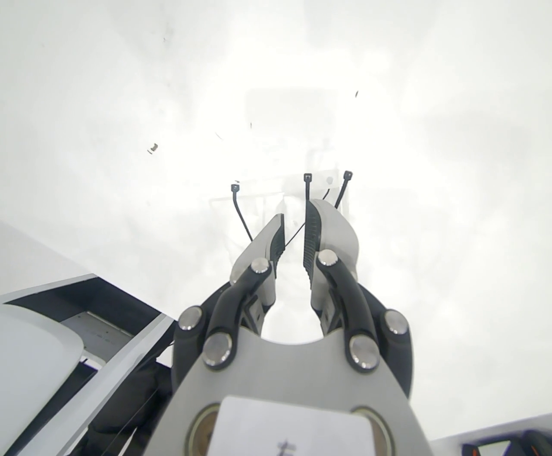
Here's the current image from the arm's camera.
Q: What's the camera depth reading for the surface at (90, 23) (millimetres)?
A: 132 mm
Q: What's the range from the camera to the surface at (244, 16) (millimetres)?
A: 120 mm
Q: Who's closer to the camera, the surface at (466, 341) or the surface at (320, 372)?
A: the surface at (320, 372)
